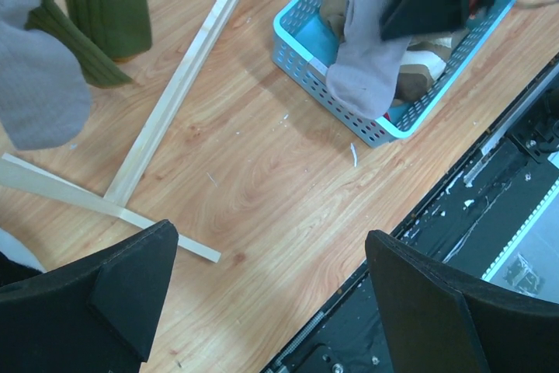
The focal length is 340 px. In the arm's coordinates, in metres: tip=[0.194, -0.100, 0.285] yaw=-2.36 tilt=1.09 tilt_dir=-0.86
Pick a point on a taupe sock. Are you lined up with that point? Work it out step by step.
Taupe sock: at (363, 73)
Going straight down, the gripper lands at: (242, 250)
Offset right in the picture ≈ 0.126 m
Offset up in the picture ≈ 0.198 m
Picture right, in the arm's axes = (cos(yaw), sin(yaw)) = (cos(-2.36), sin(-2.36)) = (-0.710, -0.704)
Picture up, in the arm's axes = (-sin(yaw), cos(yaw)) = (0.704, -0.710)
Move = offset right * picture right + offset up * picture up = 0.126 * (-0.710, -0.704) + 0.198 * (0.704, -0.710) = (0.050, -0.229) m
Goal = tip + move = (0.194, -0.100) + (0.050, -0.229) = (0.244, -0.329) m
Distance to move = sqrt(0.050^2 + (-0.229)^2) = 0.234 m
Lined up (within 0.02 m)? 0.234 >= 0.02, so no
